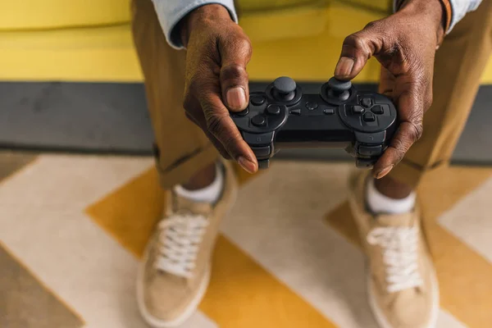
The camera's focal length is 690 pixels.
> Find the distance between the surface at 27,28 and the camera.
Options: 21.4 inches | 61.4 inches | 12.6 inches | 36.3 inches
36.3 inches
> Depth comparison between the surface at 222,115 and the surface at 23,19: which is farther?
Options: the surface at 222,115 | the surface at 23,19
the surface at 23,19
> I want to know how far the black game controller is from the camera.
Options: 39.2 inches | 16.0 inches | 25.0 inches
25.0 inches
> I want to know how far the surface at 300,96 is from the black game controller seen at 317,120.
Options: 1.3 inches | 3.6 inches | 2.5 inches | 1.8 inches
1.3 inches
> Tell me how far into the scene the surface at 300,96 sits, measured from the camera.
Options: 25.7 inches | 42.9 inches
25.7 inches
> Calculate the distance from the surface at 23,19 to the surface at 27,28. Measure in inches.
0.7 inches
